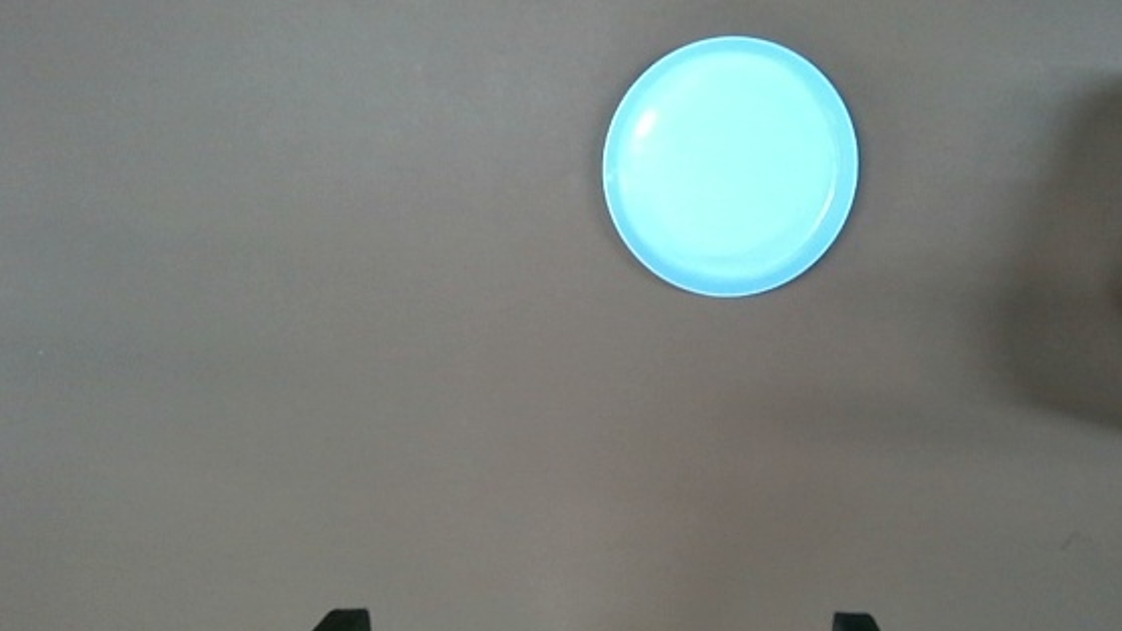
I'm about to grab the blue plate. How wide is it in mm?

186

What's the z-distance of the blue plate from the camera in mm?

578

